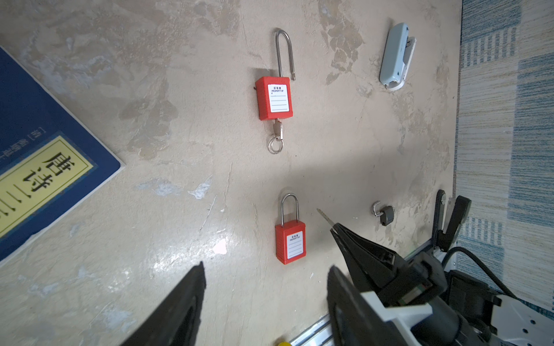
Question: If the picture were flipped upside down, would the silver shackle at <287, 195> be above the long-shackled padlock at <272, 87>?
Answer: Yes.

Question: In the camera's view, should the gripper head right or left to get from the silver shackle to the small black padlock at <385, 213>?
Answer: Right.

Question: Suppose a robot must pull the small black padlock at <385, 213>, not push it, so it ends up further off-centre in the image. Which side of the small black padlock at <385, 213> should the gripper hold, right or left?
Answer: Right.

Question: In top-left-origin pixel coordinates, would checking whether the y of the silver shackle exceeds the y of the long-shackled padlock at <272, 87> return true?
Answer: Yes.

